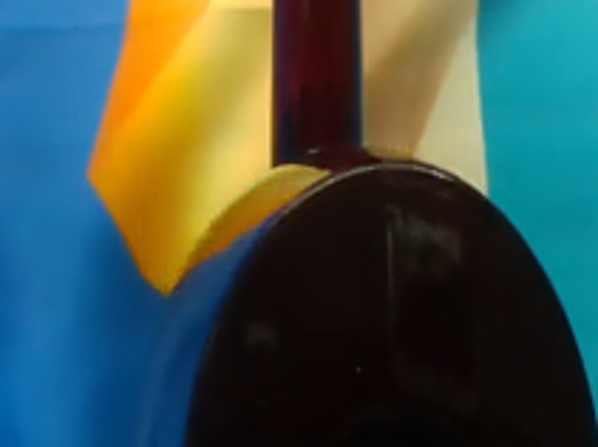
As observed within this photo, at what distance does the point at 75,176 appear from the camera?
1.271 feet

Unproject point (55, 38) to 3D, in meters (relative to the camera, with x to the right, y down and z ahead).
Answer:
(-0.072, -0.056, 0.388)

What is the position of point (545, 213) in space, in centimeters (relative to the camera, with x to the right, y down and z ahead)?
(7.8, -0.3, 39.9)

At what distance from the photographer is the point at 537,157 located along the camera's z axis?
39.8 cm

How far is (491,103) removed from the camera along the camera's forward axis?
396 millimetres

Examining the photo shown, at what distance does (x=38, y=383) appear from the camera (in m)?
0.390

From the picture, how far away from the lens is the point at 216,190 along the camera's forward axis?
1.258 ft

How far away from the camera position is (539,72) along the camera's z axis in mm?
396

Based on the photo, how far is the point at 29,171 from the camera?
0.387 metres

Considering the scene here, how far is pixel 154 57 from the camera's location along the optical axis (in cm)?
38.8

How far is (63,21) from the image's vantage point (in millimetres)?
388

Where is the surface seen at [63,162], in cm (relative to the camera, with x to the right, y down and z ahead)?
(-7.0, -1.8, 38.7)
